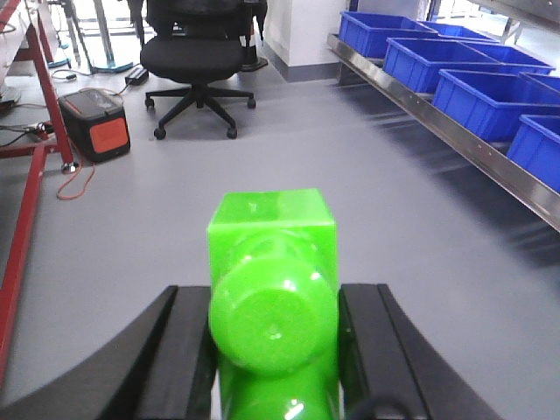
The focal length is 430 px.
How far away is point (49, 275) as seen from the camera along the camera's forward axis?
147.9 cm

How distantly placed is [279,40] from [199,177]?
1.275 metres

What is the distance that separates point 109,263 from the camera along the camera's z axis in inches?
59.88

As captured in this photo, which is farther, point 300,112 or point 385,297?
point 300,112

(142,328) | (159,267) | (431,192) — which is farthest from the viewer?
(431,192)

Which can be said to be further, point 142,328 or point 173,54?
point 173,54

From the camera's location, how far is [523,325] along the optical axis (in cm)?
138.3

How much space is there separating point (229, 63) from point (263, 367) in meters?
2.002

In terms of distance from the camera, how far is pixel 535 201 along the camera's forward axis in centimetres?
140.9

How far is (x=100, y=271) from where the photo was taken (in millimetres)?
1494

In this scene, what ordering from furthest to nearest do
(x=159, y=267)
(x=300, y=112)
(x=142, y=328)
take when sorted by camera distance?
(x=300, y=112) > (x=159, y=267) > (x=142, y=328)

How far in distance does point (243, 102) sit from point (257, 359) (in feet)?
8.129

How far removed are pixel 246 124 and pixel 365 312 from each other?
2.246m

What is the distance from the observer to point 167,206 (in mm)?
1766

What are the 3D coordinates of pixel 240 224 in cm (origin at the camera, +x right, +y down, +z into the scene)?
(-0.7, 0.8, 10.4)

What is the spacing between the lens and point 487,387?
122.1 centimetres

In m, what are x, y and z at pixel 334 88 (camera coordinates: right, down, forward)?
(0.407, -0.640, 2.666)

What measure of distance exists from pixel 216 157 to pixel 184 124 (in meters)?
0.359

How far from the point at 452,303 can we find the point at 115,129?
153.3 centimetres

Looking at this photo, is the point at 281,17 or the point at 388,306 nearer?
the point at 388,306

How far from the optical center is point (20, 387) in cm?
117.7

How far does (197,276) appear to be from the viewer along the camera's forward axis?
1484 millimetres

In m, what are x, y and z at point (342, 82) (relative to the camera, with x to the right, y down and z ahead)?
(0.465, -0.693, 2.727)
